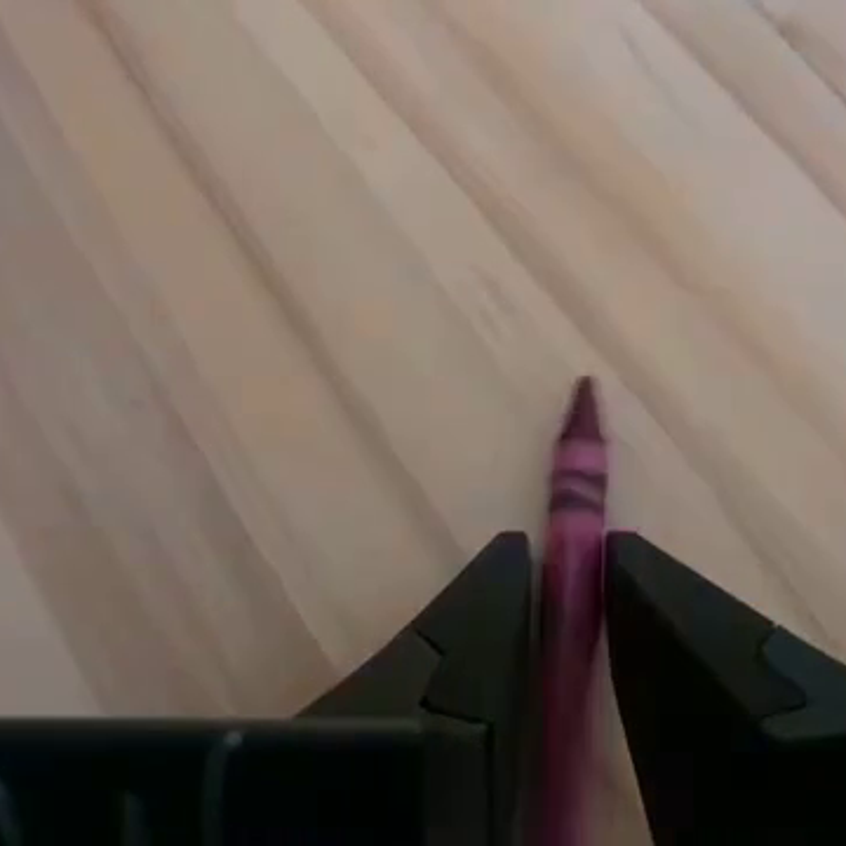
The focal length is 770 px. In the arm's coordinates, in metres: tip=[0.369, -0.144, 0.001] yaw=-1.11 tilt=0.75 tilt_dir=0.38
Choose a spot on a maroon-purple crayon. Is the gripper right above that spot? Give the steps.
Maroon-purple crayon: at (574, 508)
Going straight down, the gripper lands at: (576, 557)
Offset right in the image ≈ 0.000 m
Offset up in the image ≈ 0.007 m
Image right, in the arm's axes = (cos(yaw), sin(yaw)) = (cos(-1.11), sin(-1.11)) = (0.445, -0.896)
Image up, in the arm's axes = (-sin(yaw), cos(yaw)) = (0.896, 0.445)
Move = offset right × image right + offset up × image up = 0.000 × (0.445, -0.896) + 0.007 × (0.896, 0.445) = (0.006, 0.003) m
Goal = tip + move = (0.369, -0.144) + (0.006, 0.003) = (0.375, -0.141) m
Length of the move = √(0.006² + 0.003²) = 0.007 m
Lined up (within 0.02 m)? 0.007 < 0.02, so yes
